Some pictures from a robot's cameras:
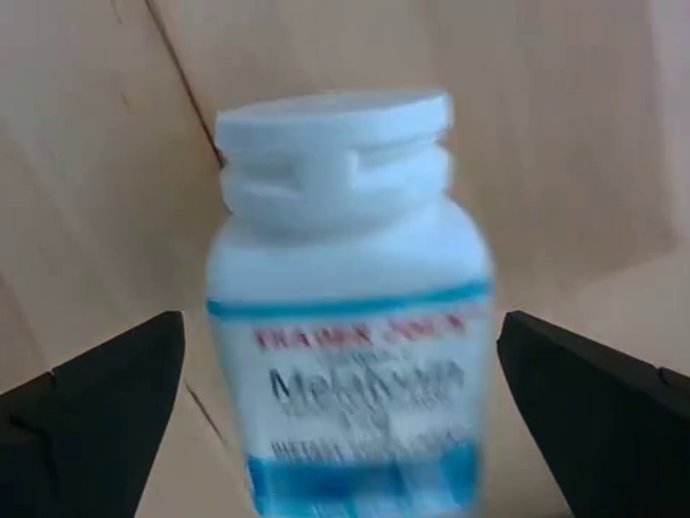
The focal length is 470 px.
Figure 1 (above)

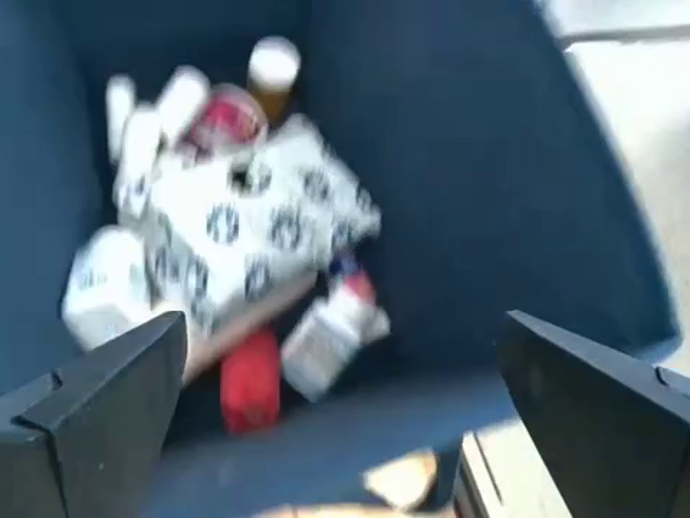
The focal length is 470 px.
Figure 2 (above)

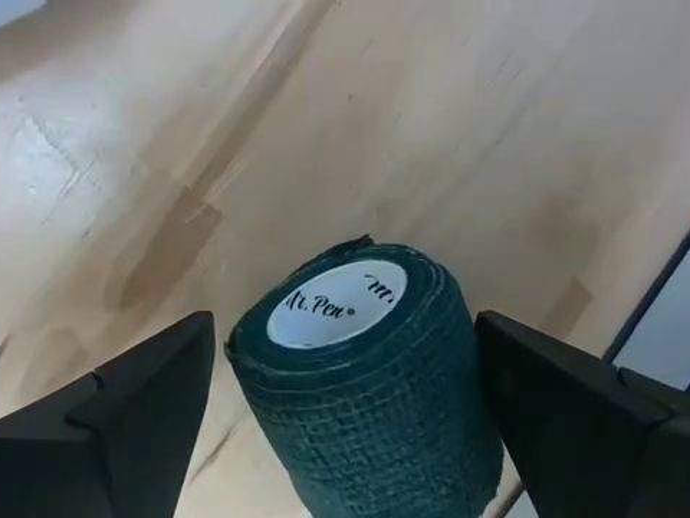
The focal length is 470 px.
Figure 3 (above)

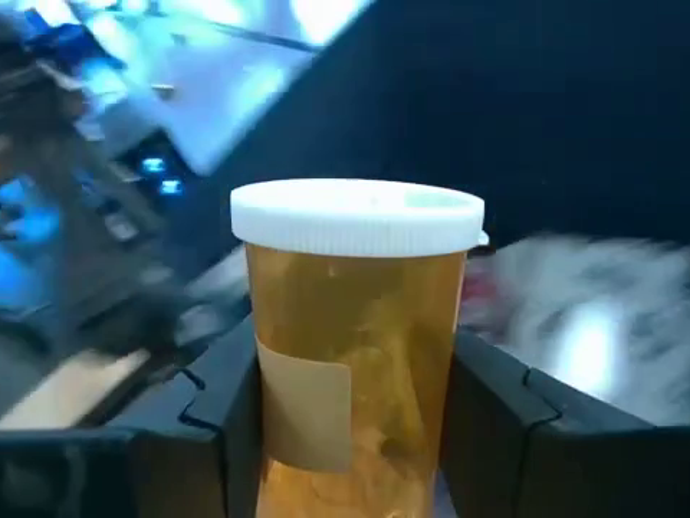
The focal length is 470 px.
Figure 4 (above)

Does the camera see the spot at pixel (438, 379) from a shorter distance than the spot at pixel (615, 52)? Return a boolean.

True

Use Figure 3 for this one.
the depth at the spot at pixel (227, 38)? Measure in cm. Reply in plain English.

It's roughly 9.5 centimeters from the lens.

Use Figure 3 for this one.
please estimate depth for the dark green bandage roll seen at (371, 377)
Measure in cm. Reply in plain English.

7.5 centimeters from the camera.

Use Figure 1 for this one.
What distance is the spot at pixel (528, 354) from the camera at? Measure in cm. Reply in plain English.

Estimated at 9.8 centimeters.

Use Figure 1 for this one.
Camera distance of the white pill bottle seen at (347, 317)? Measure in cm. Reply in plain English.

Its depth is about 7.5 centimeters.

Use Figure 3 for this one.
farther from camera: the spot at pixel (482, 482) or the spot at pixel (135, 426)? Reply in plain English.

The spot at pixel (482, 482).

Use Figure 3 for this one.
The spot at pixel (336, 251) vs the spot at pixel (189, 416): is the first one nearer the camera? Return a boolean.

False

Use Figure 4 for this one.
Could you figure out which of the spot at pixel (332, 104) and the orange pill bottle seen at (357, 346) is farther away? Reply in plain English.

The spot at pixel (332, 104) is further away.

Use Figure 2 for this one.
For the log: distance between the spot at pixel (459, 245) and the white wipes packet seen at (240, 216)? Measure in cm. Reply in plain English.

That's roughly 15.7 centimeters.

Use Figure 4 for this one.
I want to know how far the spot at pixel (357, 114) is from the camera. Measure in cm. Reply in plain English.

The depth is 37.1 centimeters.

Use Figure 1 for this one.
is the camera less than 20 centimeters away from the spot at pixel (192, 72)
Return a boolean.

True

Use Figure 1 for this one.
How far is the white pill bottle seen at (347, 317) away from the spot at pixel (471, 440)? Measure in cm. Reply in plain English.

It comes to 3.6 centimeters.

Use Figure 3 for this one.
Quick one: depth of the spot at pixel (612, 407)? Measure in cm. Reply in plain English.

Roughly 6.8 centimeters.

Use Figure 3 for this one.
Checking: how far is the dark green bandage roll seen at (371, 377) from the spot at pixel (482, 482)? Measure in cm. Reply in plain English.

It comes to 3.3 centimeters.

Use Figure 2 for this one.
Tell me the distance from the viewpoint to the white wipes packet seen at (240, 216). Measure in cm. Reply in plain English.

34.4 centimeters or so.

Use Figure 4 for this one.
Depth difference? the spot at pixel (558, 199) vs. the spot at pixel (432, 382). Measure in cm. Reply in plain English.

33.6 centimeters farther.

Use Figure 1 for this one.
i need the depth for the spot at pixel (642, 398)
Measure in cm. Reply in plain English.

The depth is 7.1 centimeters.

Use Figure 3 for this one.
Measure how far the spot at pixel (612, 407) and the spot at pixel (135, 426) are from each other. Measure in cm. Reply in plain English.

It comes to 6.8 centimeters.

